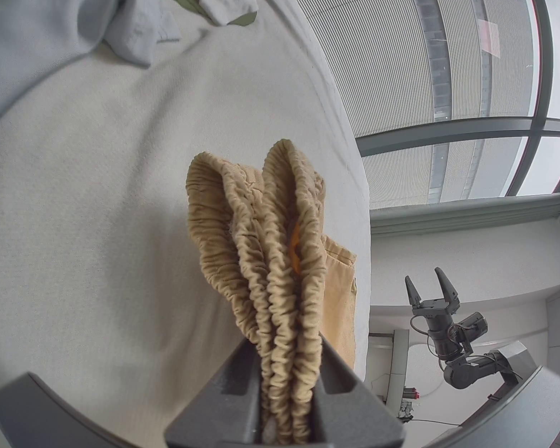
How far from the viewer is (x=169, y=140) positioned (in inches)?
4.01

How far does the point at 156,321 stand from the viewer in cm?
8.4

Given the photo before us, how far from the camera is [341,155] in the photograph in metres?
0.522

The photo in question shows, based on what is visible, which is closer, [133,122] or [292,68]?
[133,122]

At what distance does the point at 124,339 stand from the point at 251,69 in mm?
272

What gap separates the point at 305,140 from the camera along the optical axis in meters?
0.292

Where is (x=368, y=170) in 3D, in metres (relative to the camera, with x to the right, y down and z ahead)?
(0.719, -0.434, 1.395)

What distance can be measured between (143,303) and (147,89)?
130 millimetres

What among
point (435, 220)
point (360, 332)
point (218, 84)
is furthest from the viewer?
point (435, 220)

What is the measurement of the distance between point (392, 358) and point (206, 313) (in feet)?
8.132

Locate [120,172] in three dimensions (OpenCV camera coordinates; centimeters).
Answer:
(-8.4, -2.8, 7.7)

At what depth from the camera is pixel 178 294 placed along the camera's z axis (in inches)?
3.91

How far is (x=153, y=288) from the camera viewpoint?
0.087 meters

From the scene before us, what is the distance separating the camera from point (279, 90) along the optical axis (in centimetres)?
23.4

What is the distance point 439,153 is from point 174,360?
1709mm

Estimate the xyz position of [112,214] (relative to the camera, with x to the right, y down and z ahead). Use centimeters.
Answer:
(-8.4, -0.5, 7.3)

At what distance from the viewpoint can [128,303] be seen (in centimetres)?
7.4

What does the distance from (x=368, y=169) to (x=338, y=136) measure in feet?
3.358

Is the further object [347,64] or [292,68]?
[347,64]

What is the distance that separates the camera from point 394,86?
2.865 feet

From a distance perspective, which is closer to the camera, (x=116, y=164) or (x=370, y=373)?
(x=116, y=164)

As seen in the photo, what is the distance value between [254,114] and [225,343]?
0.218 meters

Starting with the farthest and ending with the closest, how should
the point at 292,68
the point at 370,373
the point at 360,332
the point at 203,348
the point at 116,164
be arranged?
1. the point at 370,373
2. the point at 360,332
3. the point at 292,68
4. the point at 203,348
5. the point at 116,164
